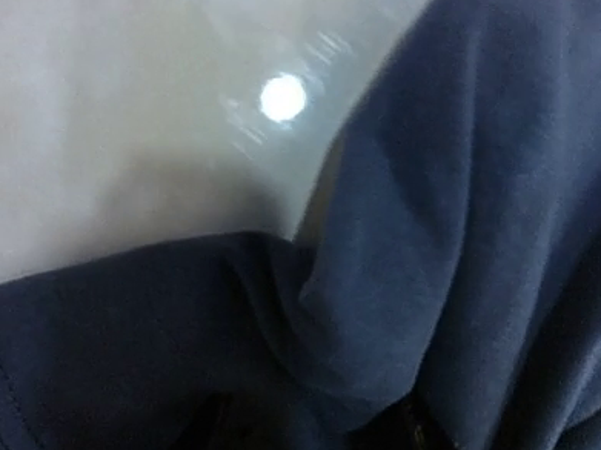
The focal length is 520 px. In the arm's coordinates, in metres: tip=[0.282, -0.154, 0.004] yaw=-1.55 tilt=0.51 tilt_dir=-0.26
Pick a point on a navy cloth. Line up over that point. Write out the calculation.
Navy cloth: at (564, 246)
Going straight down, the gripper lands at: (314, 420)
Offset right in the image ≈ 0.056 m
Offset up in the image ≈ 0.032 m
Image right, in the arm's axes = (cos(yaw), sin(yaw)) = (cos(-1.55), sin(-1.55)) = (0.021, -1.000)
Image up, in the arm's axes = (-sin(yaw), cos(yaw)) = (1.000, 0.021)
Move = offset right × image right + offset up × image up = 0.056 × (0.021, -1.000) + 0.032 × (1.000, 0.021) = (0.033, -0.055) m
New position = tip + move = (0.282, -0.154) + (0.033, -0.055) = (0.315, -0.209) m
Length of the move = √(0.033² + (-0.055)²) = 0.064 m
Lined up before moving (within 0.02 m)? 0.064 ≥ 0.02, so no
